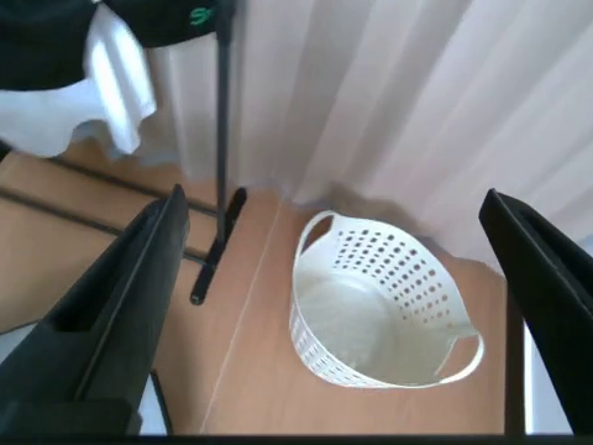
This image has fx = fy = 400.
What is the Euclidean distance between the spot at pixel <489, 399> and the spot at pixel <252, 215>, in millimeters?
About 943 millimeters.
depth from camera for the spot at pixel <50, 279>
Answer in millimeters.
About 1108 millimeters.
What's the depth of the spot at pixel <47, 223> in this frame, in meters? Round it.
About 1.17 meters.
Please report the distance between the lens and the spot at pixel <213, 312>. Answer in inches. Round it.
About 45 inches.
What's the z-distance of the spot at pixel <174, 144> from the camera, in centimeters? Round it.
About 131 centimeters.
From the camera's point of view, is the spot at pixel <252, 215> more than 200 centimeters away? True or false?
False.
